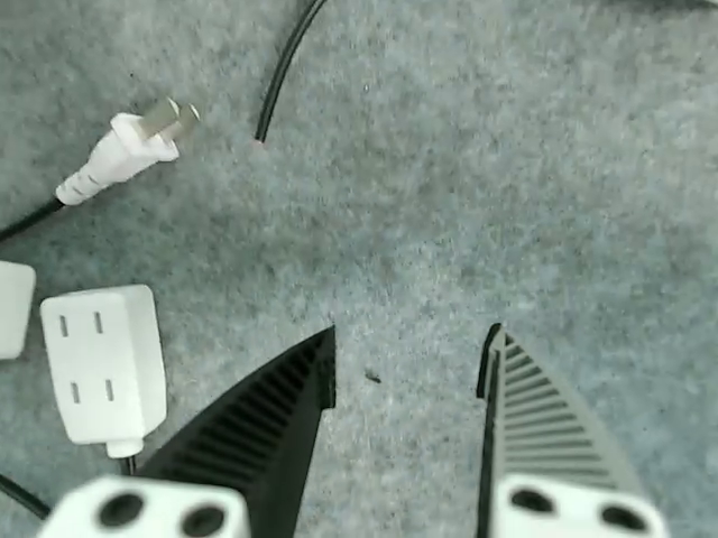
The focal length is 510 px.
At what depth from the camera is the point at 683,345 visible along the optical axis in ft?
0.499

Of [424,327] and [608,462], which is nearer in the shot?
[608,462]

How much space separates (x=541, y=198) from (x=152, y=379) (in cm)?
13.4

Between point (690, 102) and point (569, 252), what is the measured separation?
53mm

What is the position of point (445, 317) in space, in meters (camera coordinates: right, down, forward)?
(0.030, 0.017, 0.158)

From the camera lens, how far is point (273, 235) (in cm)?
16.1

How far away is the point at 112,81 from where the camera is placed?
0.532ft

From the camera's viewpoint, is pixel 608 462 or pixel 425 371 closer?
pixel 608 462

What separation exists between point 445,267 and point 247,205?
2.55 inches

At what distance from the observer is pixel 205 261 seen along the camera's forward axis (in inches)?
6.48

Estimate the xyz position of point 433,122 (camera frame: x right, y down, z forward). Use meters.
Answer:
(0.025, -0.042, 0.151)

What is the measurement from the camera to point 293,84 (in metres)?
0.155

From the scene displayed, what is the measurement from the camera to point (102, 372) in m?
0.160

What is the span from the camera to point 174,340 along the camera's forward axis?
0.172 metres

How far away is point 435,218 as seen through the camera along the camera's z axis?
0.155 metres

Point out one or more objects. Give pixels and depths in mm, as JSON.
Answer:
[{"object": "white outlet", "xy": [106, 364], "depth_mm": 160}]

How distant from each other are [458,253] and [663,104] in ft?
0.232

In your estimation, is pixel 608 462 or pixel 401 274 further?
pixel 401 274
